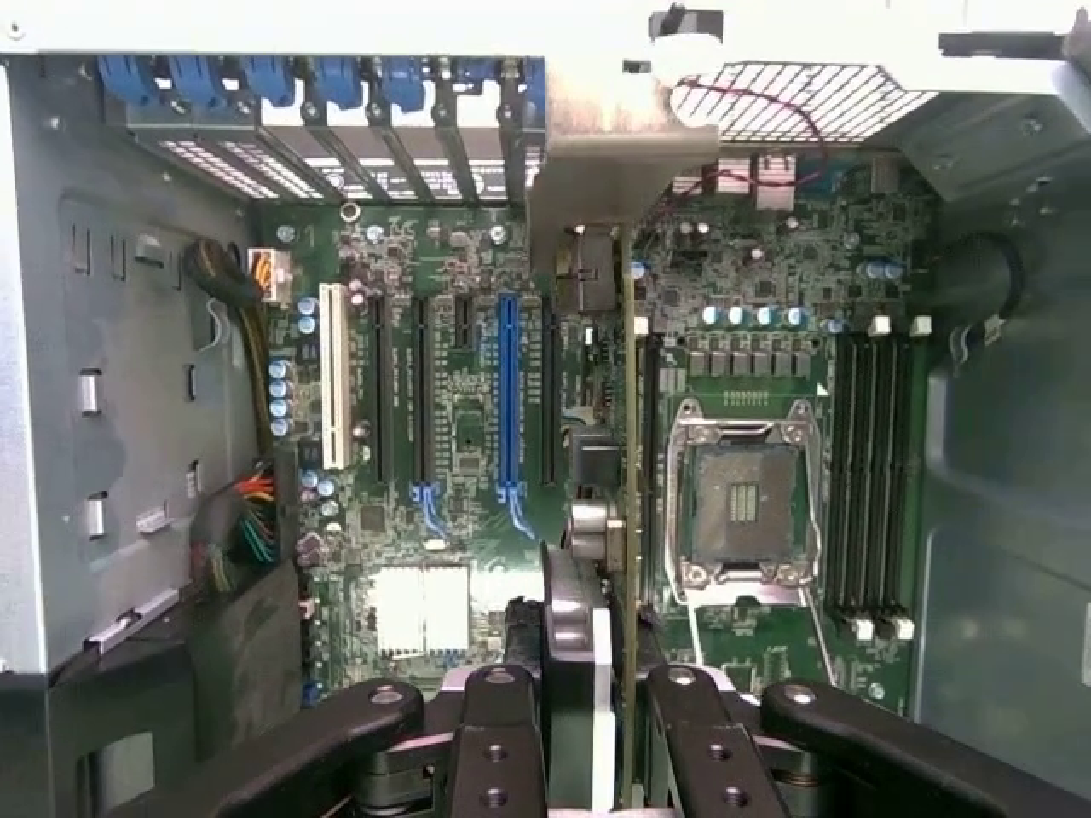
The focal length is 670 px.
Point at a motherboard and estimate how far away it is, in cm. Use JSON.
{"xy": [433, 391], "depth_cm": 32.3}
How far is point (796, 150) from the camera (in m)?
0.287
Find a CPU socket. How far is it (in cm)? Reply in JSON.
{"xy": [740, 510], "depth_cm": 33.0}
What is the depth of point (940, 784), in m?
0.080
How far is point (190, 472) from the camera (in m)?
0.263
